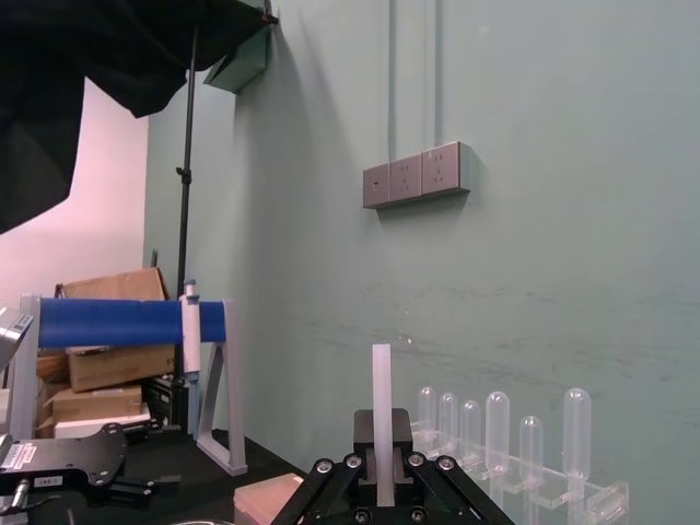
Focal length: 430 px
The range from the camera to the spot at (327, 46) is 116.8 cm.
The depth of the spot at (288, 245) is 127.8 cm.
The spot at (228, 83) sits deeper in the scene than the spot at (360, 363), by 54.6 cm.
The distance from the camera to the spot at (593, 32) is 63.6 cm.
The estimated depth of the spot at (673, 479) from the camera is 53.6 cm.
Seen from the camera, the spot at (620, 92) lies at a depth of 60.5 cm.
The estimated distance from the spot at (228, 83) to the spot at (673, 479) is 163.1 cm.
